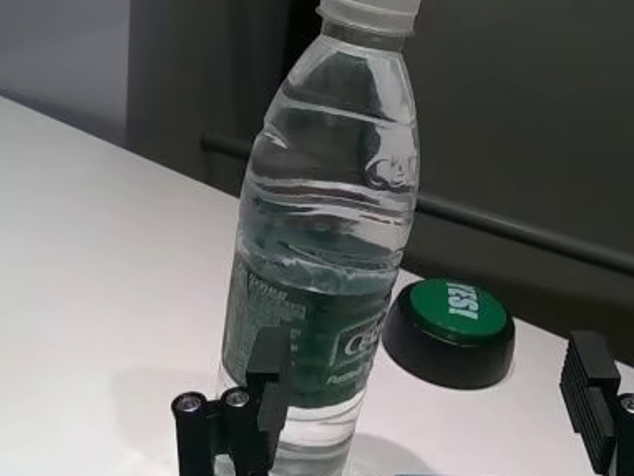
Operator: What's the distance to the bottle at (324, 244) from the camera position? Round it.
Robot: ~23cm
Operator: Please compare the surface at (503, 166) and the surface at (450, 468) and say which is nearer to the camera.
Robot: the surface at (450, 468)
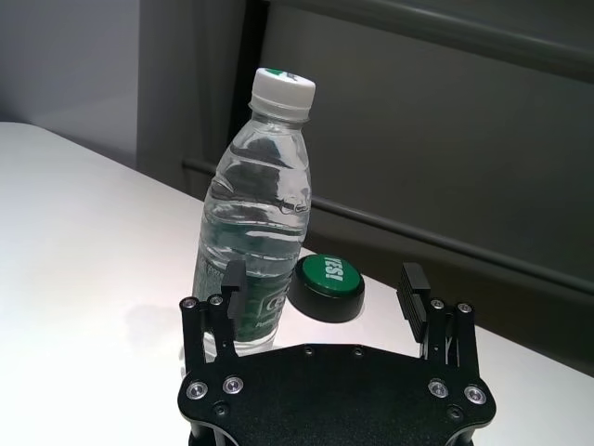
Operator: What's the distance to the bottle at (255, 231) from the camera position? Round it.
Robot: ~19cm
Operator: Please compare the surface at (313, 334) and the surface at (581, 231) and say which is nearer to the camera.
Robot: the surface at (313, 334)
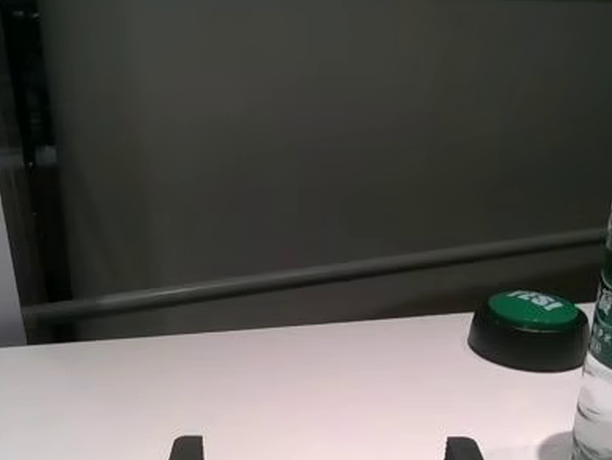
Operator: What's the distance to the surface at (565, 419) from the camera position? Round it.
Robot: ~37cm
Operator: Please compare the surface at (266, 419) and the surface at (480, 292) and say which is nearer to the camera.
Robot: the surface at (266, 419)
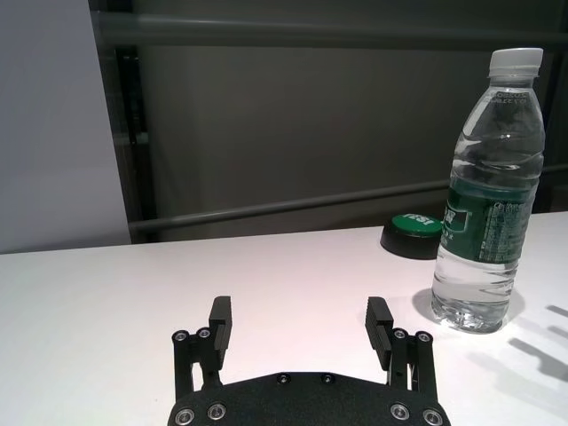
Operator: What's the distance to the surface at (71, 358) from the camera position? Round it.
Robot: ~28cm
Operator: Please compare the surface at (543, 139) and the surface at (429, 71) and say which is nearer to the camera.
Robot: the surface at (543, 139)
